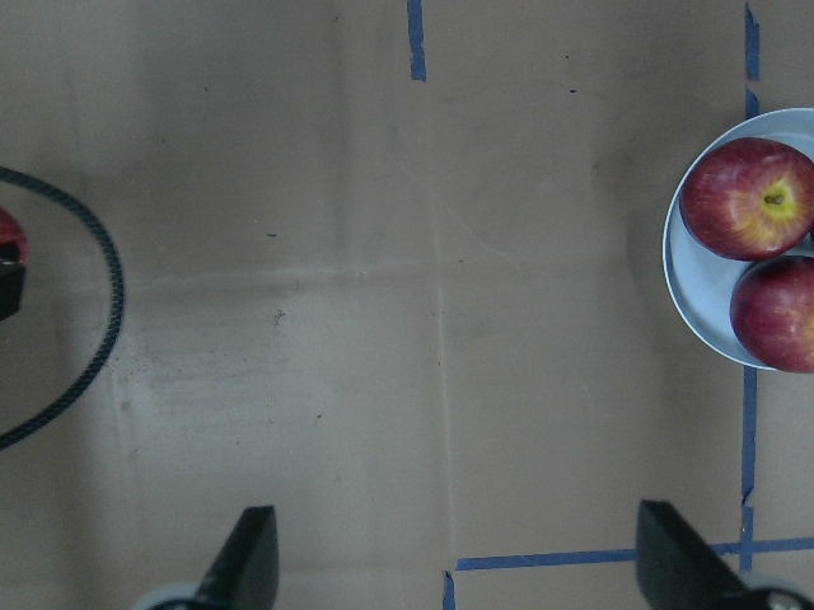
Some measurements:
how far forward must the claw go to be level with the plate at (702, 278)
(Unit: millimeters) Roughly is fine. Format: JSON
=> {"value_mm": 273}
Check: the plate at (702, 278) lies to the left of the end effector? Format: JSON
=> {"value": false}
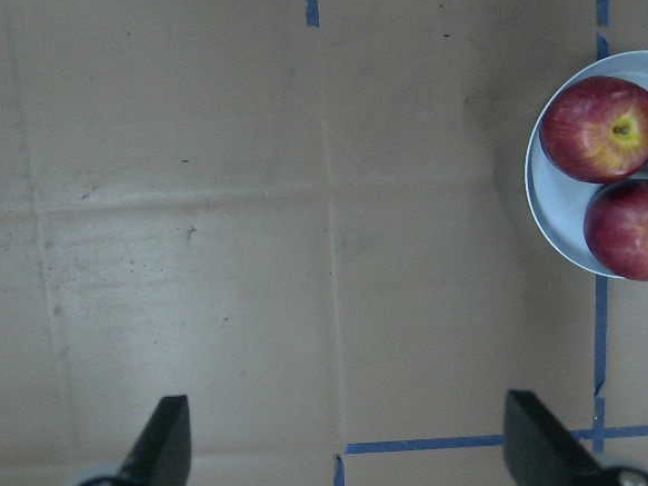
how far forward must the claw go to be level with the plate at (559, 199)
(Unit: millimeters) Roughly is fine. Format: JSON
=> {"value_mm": 275}
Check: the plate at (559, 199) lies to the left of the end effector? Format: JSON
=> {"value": false}
